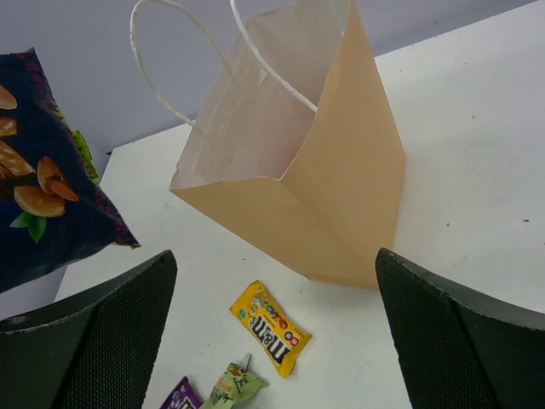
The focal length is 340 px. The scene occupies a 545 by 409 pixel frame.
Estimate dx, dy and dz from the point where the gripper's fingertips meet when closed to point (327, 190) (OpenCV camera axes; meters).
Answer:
(0.040, -0.033, 0.121)

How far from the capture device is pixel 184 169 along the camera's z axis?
30.0cm

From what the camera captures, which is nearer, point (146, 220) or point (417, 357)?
point (417, 357)

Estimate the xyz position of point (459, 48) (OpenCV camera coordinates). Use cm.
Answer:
(29.0, -25.9, 53.4)

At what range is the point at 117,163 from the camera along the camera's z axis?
36.24 inches

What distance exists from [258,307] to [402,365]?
0.377 m

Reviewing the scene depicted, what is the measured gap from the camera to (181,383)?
48.7 cm

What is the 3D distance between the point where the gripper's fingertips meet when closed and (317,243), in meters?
0.179

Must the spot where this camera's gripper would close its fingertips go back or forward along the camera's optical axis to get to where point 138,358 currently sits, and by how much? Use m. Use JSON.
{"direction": "back", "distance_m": 0.042}

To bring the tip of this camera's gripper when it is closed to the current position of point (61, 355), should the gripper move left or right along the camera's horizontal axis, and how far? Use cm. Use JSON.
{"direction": "left", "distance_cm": 4.5}

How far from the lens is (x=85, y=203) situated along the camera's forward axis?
0.248 meters

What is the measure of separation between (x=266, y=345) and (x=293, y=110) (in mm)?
306

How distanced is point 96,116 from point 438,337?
97.1 centimetres

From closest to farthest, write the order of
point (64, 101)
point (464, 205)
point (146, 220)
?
1. point (464, 205)
2. point (146, 220)
3. point (64, 101)

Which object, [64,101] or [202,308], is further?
[64,101]

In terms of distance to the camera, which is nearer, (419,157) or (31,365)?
(31,365)

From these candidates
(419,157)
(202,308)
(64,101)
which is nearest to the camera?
(419,157)

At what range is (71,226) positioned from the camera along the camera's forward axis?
0.797ft

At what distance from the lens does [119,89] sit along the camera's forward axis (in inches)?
30.53

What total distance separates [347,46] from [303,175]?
0.115 metres

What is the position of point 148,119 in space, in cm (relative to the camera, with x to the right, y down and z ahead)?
(-33.7, -23.2, 85.9)

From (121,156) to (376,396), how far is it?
0.858 m

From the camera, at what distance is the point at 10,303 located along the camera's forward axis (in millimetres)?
735

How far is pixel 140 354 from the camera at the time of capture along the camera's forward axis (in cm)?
10.9

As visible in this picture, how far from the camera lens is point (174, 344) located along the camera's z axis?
546mm

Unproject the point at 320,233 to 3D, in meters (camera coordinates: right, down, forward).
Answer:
(0.037, 0.021, 0.299)

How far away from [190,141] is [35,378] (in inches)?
10.51
